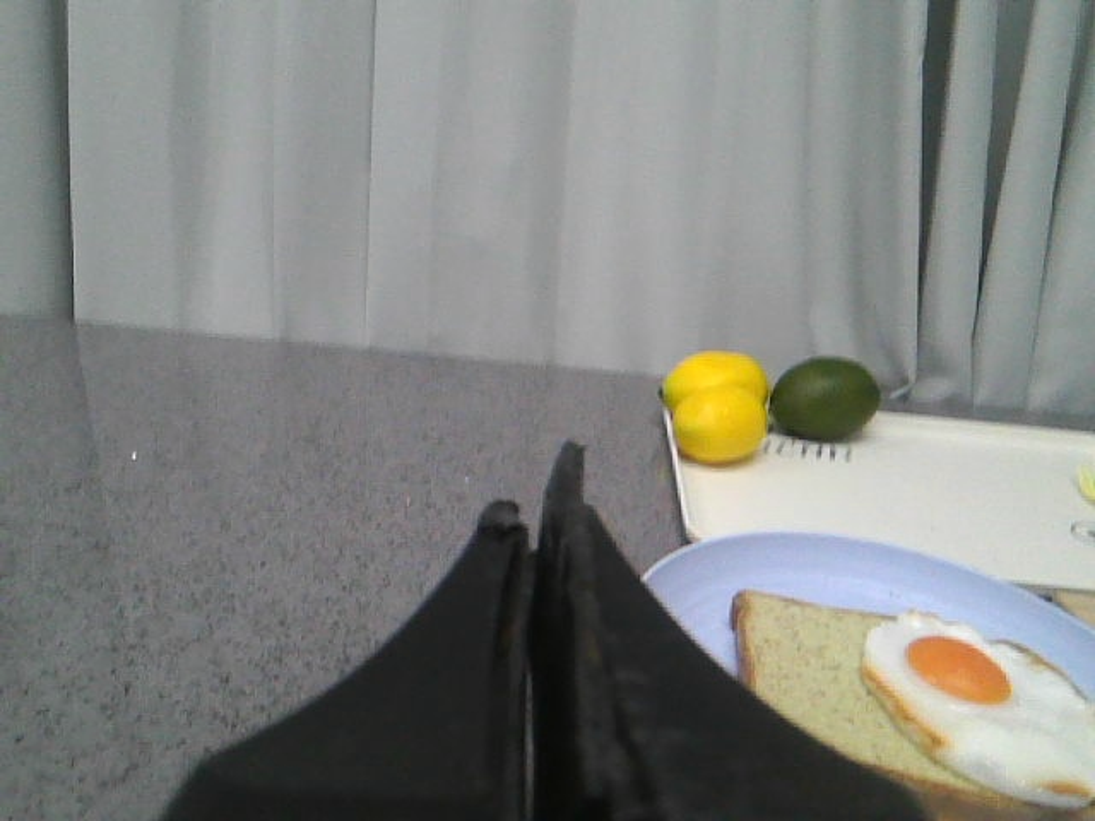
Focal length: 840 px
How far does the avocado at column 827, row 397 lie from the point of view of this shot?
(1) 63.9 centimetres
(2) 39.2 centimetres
(1)
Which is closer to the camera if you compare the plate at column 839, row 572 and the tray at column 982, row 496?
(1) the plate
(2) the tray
(1)
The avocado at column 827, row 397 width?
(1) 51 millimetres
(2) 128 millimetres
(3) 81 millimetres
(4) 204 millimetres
(3)
